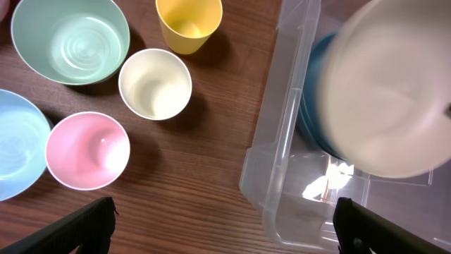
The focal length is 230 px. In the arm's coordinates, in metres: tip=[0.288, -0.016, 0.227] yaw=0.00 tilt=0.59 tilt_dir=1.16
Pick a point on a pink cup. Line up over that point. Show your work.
Pink cup: at (88, 144)
Spot straight below the gripper: (181, 163)
Offset right in the picture ≈ -0.120 m
Offset up in the picture ≈ 0.025 m
Picture right, in the arm's axes = (cos(yaw), sin(yaw)) = (cos(0.00), sin(0.00)) = (1.000, 0.000)
Picture up, in the arm's axes = (-sin(yaw), cos(yaw)) = (0.000, 1.000)
Move = offset right · picture right + offset up · picture up = -0.120 · (1.000, 0.000) + 0.025 · (0.000, 1.000) = (-0.120, 0.025) m
Goal = tip + move = (0.288, -0.016) + (-0.120, 0.025) = (0.168, 0.009) m
Distance to move = √((-0.120)² + 0.025²) = 0.123 m
Lined up already (within 0.02 m)? 0.123 ≥ 0.02, so no
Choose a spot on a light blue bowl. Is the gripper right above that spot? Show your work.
Light blue bowl: at (25, 126)
Spot straight below the gripper: (181, 163)
Offset right in the picture ≈ -0.194 m
Offset up in the picture ≈ 0.046 m
Picture right, in the arm's axes = (cos(yaw), sin(yaw)) = (cos(0.00), sin(0.00)) = (1.000, 0.000)
Picture up, in the arm's axes = (-sin(yaw), cos(yaw)) = (0.000, 1.000)
Move = offset right · picture right + offset up · picture up = -0.194 · (1.000, 0.000) + 0.046 · (0.000, 1.000) = (-0.194, 0.046) m
Goal = tip + move = (0.288, -0.016) + (-0.194, 0.046) = (0.094, 0.030) m
Distance to move = √((-0.194)² + 0.046²) = 0.199 m
Lined up (within 0.02 m)? 0.199 ≥ 0.02, so no
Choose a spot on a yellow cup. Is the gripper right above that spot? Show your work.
Yellow cup: at (190, 17)
Spot straight below the gripper: (181, 163)
Offset right in the picture ≈ 0.005 m
Offset up in the picture ≈ 0.211 m
Picture right, in the arm's axes = (cos(yaw), sin(yaw)) = (cos(0.00), sin(0.00)) = (1.000, 0.000)
Picture up, in the arm's axes = (-sin(yaw), cos(yaw)) = (0.000, 1.000)
Move = offset right · picture right + offset up · picture up = 0.005 · (1.000, 0.000) + 0.211 · (0.000, 1.000) = (0.005, 0.211) m
Goal = tip + move = (0.288, -0.016) + (0.005, 0.211) = (0.293, 0.195) m
Distance to move = √(0.005² + 0.211²) = 0.211 m
Lined up (within 0.02 m)? 0.211 ≥ 0.02, so no
